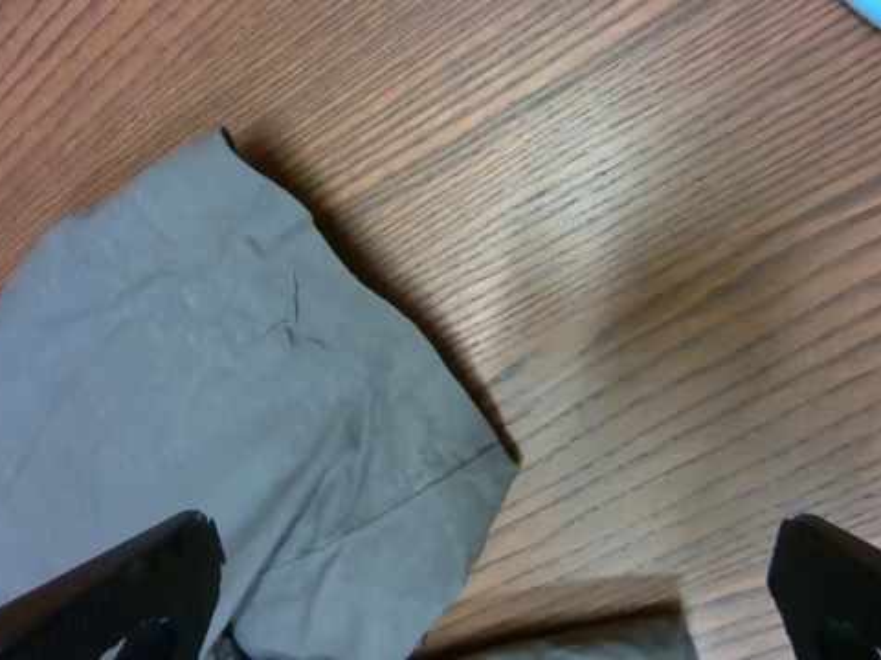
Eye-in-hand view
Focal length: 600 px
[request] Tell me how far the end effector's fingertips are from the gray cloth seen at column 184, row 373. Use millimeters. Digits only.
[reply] 232
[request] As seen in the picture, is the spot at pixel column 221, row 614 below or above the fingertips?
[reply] below
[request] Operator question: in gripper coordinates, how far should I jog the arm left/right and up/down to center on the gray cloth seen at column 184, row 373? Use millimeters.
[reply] left by 146, then down by 63
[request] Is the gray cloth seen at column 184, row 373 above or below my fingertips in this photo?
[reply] above
